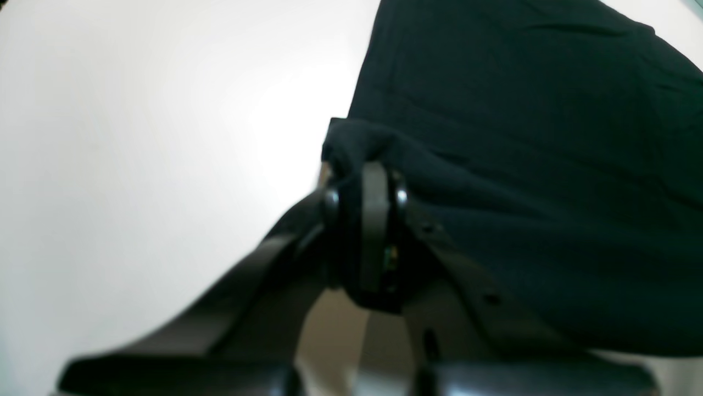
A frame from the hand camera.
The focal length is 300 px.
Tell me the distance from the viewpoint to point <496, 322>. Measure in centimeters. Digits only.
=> 5.5
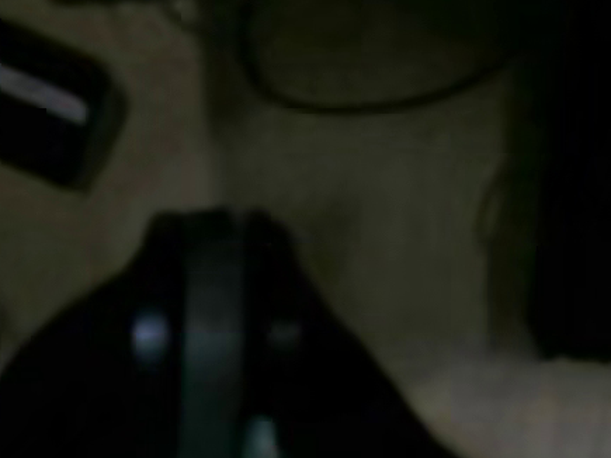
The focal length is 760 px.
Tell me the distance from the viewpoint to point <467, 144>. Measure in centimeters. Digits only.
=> 64.6
